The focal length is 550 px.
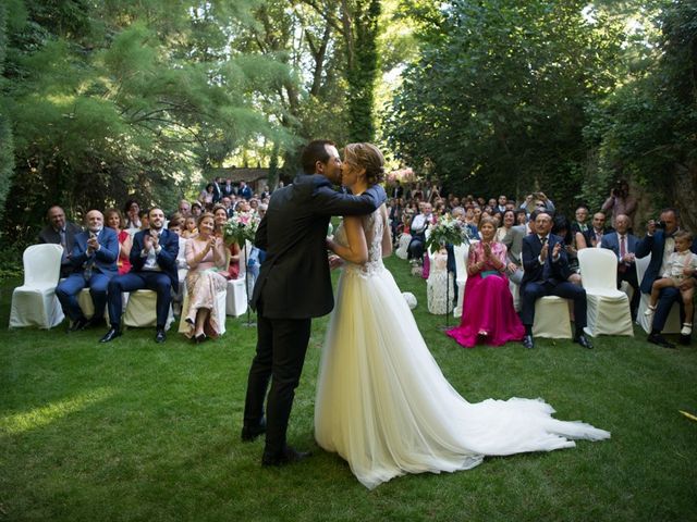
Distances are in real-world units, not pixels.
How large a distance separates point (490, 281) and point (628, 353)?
1570 mm

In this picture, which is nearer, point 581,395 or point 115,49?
point 581,395

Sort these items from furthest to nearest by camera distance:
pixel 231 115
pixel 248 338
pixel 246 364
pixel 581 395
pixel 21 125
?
pixel 231 115 > pixel 21 125 > pixel 248 338 > pixel 246 364 > pixel 581 395

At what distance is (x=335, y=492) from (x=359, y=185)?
5.75 feet

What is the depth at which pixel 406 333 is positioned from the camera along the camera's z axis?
11.0 ft

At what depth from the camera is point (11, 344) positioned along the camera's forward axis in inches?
235

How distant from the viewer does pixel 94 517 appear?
2.77 m

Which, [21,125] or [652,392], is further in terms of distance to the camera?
[21,125]

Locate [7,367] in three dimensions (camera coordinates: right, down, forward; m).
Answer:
(-3.20, 1.00, 5.20)

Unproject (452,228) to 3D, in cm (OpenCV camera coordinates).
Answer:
(126, -39, 671)

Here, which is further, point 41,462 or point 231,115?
point 231,115

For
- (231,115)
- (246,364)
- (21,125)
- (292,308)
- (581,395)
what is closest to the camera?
(292,308)

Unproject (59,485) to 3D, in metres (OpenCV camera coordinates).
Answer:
(-1.61, 1.25, 3.07)

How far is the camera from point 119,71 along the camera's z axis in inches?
378

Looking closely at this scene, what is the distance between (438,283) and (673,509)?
490cm

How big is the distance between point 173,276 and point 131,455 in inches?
133

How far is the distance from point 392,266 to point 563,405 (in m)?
7.35

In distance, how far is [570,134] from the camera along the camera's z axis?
12.7 metres

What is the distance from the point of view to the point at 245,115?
10.9m

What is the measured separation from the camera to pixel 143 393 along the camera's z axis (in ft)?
14.9

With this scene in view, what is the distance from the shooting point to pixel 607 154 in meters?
9.88

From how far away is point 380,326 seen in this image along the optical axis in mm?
3270

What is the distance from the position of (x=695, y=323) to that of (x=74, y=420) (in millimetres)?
7031
